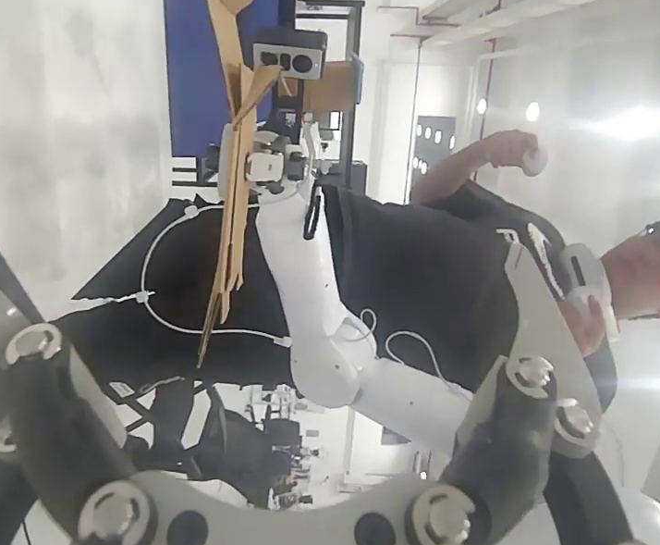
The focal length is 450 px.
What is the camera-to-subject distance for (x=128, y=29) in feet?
1.48

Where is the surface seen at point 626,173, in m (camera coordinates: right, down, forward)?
(3.730, -1.241, 5.718)

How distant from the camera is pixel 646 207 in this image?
5.48 meters

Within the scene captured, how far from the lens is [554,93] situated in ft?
22.25

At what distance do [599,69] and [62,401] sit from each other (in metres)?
7.61

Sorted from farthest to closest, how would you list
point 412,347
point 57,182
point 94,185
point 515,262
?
point 412,347
point 94,185
point 57,182
point 515,262

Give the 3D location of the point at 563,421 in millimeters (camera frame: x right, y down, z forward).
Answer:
(45, 28, 91)

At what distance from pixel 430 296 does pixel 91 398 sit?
0.81 meters

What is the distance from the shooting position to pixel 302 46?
0.36m

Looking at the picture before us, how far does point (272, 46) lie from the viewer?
14.25 inches

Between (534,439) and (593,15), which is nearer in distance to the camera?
(534,439)

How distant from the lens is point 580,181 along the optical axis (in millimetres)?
6309

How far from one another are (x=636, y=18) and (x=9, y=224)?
24.561 ft

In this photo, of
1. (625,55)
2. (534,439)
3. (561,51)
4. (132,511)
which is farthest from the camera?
(561,51)

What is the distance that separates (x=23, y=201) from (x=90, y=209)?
105 millimetres

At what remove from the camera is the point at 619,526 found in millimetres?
81

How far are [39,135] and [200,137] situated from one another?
36.7 centimetres

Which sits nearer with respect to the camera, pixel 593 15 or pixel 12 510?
pixel 12 510

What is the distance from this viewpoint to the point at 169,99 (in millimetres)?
616

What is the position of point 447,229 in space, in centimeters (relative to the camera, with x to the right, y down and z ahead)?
(23.5, -8.8, 90.6)

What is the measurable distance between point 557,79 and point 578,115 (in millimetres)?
769

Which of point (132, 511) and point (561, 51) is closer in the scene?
point (132, 511)

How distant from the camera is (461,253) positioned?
0.88 meters
